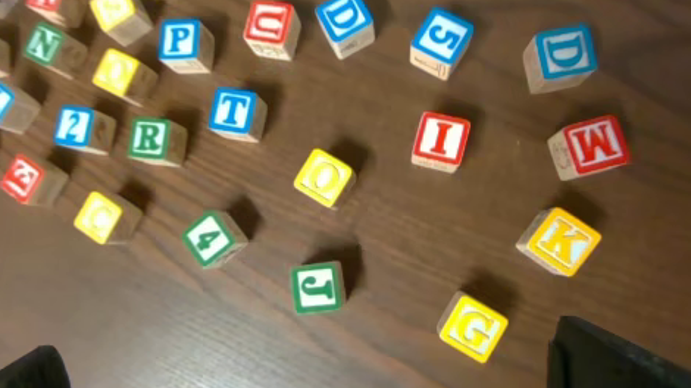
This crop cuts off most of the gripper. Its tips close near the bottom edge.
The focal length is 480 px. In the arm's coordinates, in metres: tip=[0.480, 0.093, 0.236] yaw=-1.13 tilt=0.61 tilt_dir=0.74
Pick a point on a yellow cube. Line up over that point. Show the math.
Yellow cube: at (471, 325)
Going straight down, the gripper lands at: (364, 301)
Offset right in the image ≈ 0.066 m
Offset up in the image ≈ -0.011 m
Image right, in the arm's axes = (cos(yaw), sin(yaw)) = (cos(-1.13), sin(-1.13)) = (0.427, -0.904)
Image up, in the arm's axes = (-sin(yaw), cos(yaw)) = (0.904, 0.427)
Move = offset right * image right + offset up * image up = 0.066 * (0.427, -0.904) + (-0.011) * (0.904, 0.427) = (0.018, -0.064) m
New position = tip + move = (0.480, 0.093) + (0.018, -0.064) = (0.498, 0.029) m
Distance to move = sqrt(0.018^2 + (-0.064)^2) = 0.066 m
Lined up before the move (within 0.02 m)? 0.066 >= 0.02, so no
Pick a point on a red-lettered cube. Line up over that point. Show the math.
Red-lettered cube: at (438, 147)
Going straight down, the gripper lands at: (364, 301)
Offset right in the image ≈ 0.049 m
Offset up in the image ≈ 0.097 m
Image right, in the arm's axes = (cos(yaw), sin(yaw)) = (cos(-1.13), sin(-1.13)) = (0.427, -0.904)
Image up, in the arm's axes = (-sin(yaw), cos(yaw)) = (0.904, 0.427)
Move = offset right * image right + offset up * image up = 0.049 * (0.427, -0.904) + 0.097 * (0.904, 0.427) = (0.109, -0.003) m
New position = tip + move = (0.480, 0.093) + (0.109, -0.003) = (0.589, 0.090) m
Distance to move = sqrt(0.109^2 + (-0.003)^2) = 0.109 m
Lined up before the move (within 0.02 m)? 0.109 >= 0.02, so no
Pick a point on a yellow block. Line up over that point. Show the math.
Yellow block: at (99, 215)
Going straight down, the gripper lands at: (364, 301)
Offset right in the image ≈ -0.189 m
Offset up in the image ≈ 0.059 m
Image right, in the arm's axes = (cos(yaw), sin(yaw)) = (cos(-1.13), sin(-1.13)) = (0.427, -0.904)
Image up, in the arm's axes = (-sin(yaw), cos(yaw)) = (0.904, 0.427)
Move = offset right * image right + offset up * image up = -0.189 * (0.427, -0.904) + 0.059 * (0.904, 0.427) = (-0.027, 0.196) m
New position = tip + move = (0.480, 0.093) + (-0.027, 0.196) = (0.453, 0.289) m
Distance to move = sqrt((-0.027)^2 + 0.196^2) = 0.198 m
Lined up before the move (within 0.02 m)? 0.198 >= 0.02, so no
